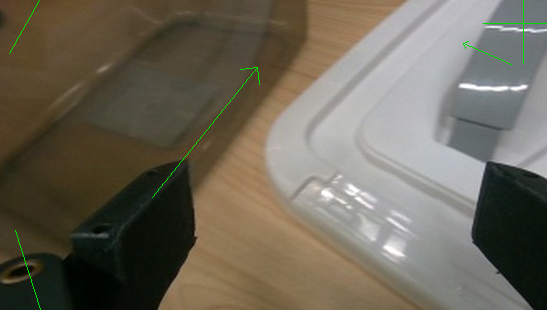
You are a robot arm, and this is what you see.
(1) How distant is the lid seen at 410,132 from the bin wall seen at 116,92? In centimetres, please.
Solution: around 18 centimetres
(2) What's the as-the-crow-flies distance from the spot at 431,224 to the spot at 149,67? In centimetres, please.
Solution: around 20 centimetres
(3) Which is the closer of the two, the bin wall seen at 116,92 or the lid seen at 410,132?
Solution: the lid
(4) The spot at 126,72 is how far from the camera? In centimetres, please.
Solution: around 25 centimetres
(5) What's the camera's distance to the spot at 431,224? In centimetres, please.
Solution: around 13 centimetres
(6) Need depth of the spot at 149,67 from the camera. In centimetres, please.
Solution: around 24 centimetres
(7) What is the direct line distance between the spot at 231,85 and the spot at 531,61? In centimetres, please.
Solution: around 15 centimetres
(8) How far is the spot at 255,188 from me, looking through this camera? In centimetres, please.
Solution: around 16 centimetres
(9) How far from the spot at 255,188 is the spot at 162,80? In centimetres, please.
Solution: around 11 centimetres
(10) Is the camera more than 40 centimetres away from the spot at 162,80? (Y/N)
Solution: N
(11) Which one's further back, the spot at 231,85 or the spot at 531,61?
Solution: the spot at 231,85
